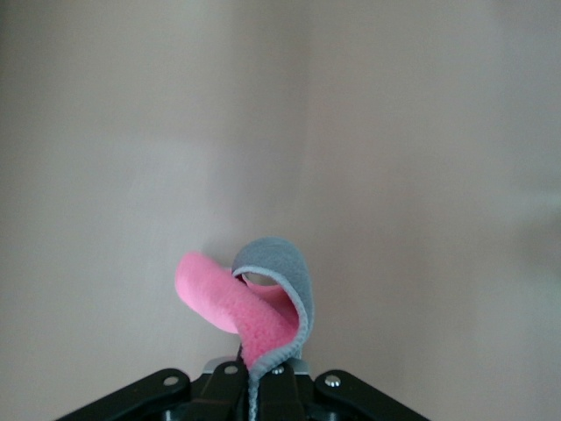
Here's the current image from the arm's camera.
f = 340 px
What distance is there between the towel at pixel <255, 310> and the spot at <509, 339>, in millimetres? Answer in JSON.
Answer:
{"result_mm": 495}
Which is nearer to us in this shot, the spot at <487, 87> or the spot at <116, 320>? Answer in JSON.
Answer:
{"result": "spot at <116, 320>"}
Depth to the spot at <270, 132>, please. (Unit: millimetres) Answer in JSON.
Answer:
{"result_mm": 484}
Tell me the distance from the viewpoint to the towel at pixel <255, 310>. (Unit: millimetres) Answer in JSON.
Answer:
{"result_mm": 177}
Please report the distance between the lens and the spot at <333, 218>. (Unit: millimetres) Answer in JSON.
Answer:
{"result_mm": 482}
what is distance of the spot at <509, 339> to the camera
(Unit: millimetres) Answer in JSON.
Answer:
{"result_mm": 499}
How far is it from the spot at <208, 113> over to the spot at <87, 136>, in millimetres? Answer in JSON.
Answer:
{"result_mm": 160}
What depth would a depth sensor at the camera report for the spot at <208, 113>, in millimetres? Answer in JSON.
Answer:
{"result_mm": 473}
